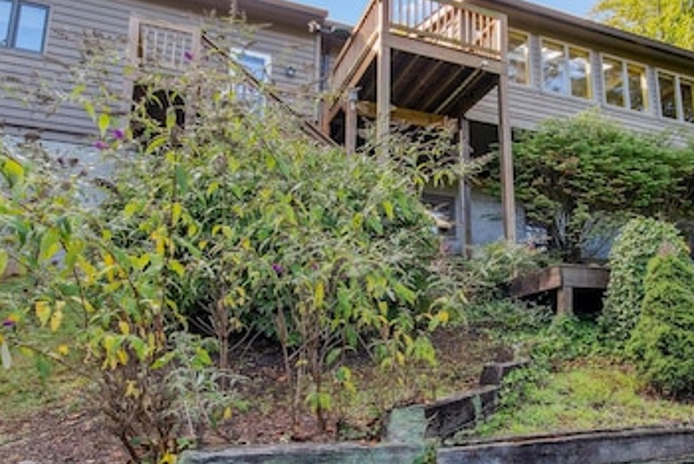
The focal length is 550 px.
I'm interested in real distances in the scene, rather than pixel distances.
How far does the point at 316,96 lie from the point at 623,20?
16263mm

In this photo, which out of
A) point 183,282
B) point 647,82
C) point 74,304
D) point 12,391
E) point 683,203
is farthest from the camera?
point 647,82

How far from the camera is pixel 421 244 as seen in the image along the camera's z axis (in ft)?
15.5

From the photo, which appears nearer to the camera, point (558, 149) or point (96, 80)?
point (96, 80)

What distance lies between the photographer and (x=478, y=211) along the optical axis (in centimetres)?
1111

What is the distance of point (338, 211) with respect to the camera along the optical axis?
10.1 ft

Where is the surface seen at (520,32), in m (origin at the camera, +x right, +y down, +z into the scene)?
(3.75, -4.24, 11.34)

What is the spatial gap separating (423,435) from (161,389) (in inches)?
45.9

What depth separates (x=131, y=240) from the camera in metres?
3.19

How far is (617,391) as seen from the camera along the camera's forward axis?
383 centimetres

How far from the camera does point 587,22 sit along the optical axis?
36.5 ft

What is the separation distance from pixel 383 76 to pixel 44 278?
621 centimetres

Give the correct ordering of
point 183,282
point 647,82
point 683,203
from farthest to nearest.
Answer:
point 647,82 → point 683,203 → point 183,282

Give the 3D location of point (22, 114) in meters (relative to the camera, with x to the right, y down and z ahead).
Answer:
(-5.11, -1.89, 9.93)

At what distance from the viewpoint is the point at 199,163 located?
8.86 feet

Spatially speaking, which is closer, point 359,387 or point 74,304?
point 74,304

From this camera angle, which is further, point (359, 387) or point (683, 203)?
point (683, 203)

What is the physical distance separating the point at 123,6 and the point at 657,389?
1063 centimetres

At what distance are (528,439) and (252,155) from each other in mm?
1912

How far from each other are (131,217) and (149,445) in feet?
3.10

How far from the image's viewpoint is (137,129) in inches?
174

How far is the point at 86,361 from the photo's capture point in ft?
7.68

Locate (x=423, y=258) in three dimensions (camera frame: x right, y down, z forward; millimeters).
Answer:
(706, 240, 4788)
